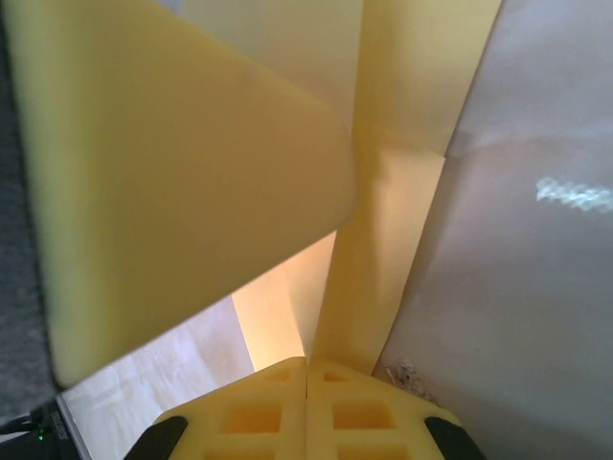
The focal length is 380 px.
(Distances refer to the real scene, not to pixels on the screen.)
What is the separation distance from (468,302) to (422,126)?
0.03m

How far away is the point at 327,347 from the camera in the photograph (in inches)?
3.67

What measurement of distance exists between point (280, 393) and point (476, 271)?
0.140 ft

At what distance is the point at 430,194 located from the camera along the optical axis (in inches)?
2.84

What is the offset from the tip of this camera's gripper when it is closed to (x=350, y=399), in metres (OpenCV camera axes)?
(0.007, -0.005, -0.023)

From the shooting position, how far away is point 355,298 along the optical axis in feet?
0.28

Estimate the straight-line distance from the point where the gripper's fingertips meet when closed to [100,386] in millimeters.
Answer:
214

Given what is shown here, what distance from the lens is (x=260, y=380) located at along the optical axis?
77mm

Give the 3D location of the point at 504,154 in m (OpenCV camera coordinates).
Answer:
(0.033, -0.013, 0.063)

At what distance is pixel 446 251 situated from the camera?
0.07m

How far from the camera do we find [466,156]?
2.63 inches

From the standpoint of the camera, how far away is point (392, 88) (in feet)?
0.25

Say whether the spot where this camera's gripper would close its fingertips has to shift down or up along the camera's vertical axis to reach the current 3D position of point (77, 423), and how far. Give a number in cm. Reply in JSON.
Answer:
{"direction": "down", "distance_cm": 11.7}

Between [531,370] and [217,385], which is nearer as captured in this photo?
[531,370]

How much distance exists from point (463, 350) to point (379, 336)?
18 millimetres

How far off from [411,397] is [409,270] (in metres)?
0.02

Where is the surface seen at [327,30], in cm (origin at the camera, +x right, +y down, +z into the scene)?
(0.5, -4.8, 8.7)

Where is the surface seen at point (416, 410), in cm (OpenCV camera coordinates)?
(1.9, 3.1, 6.5)

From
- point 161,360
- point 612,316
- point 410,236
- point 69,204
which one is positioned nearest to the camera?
point 69,204

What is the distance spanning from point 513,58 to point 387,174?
0.03m

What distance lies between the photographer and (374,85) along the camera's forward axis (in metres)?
0.08

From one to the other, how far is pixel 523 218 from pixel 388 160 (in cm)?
2.8

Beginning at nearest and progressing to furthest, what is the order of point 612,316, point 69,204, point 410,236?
point 69,204 → point 612,316 → point 410,236

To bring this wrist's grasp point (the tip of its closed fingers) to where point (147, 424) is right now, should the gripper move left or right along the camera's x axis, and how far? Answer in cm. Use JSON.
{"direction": "left", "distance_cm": 8.1}

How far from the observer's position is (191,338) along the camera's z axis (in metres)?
0.15

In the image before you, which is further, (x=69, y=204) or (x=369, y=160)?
(x=369, y=160)

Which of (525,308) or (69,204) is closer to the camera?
(69,204)
